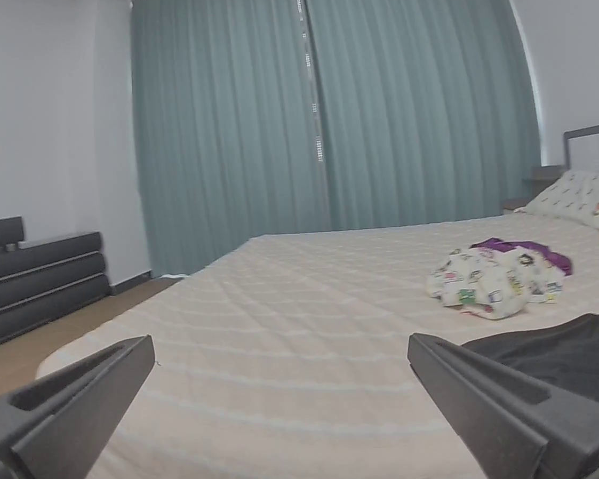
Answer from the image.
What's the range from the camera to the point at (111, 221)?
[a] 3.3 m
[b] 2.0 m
b
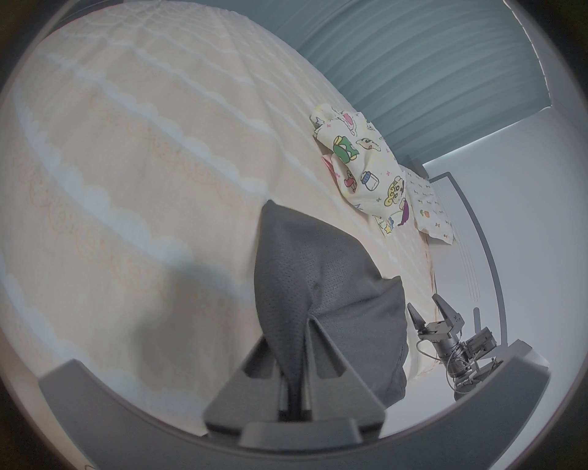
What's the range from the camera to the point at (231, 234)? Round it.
0.1 m
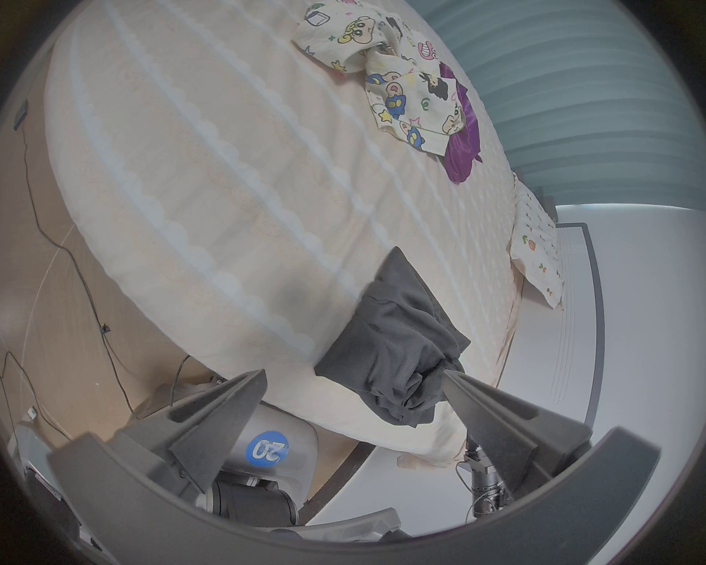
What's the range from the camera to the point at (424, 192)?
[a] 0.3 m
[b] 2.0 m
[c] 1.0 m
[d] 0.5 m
a
